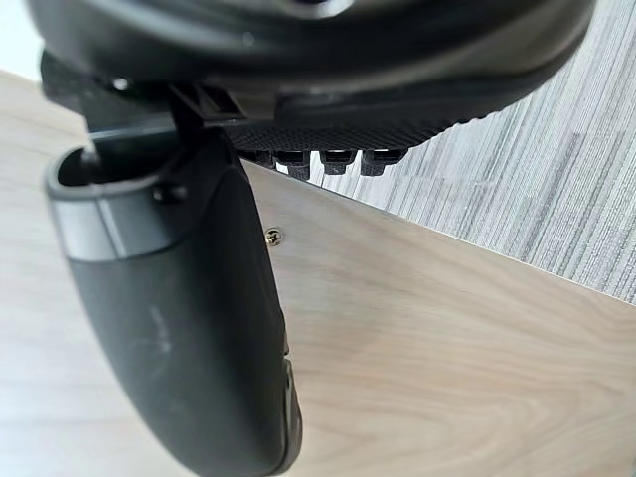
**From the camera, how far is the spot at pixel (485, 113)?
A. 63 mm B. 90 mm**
A.

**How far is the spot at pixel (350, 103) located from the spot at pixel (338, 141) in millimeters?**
21 mm

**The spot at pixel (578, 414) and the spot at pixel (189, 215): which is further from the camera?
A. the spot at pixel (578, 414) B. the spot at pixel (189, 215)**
A.

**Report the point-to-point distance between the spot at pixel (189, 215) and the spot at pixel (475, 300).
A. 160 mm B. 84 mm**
A.

